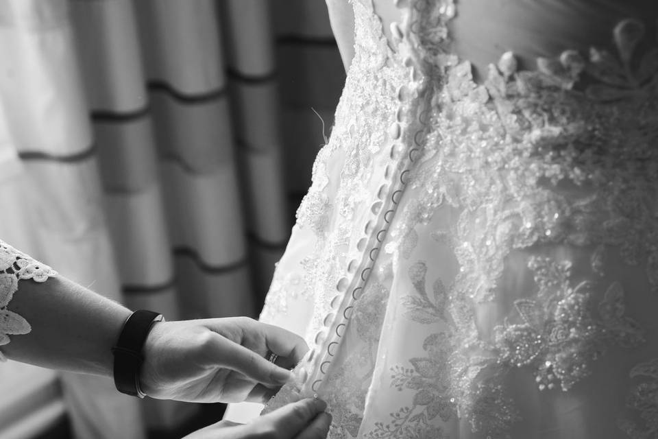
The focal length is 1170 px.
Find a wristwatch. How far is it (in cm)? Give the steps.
Pixel: (132, 350)
Opposite edges: (123, 392), (142, 309)
Span in pixels = √((142 − 123)² + (392 − 309)²) = 85 px
Physical span ≈ 5.8 cm
Depth = focal length × physical span / span in pixels = 1170 × 5.8 / 85 = 79.8 cm
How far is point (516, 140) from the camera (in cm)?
69.8
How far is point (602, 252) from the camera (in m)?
0.689
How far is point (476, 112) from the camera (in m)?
0.703
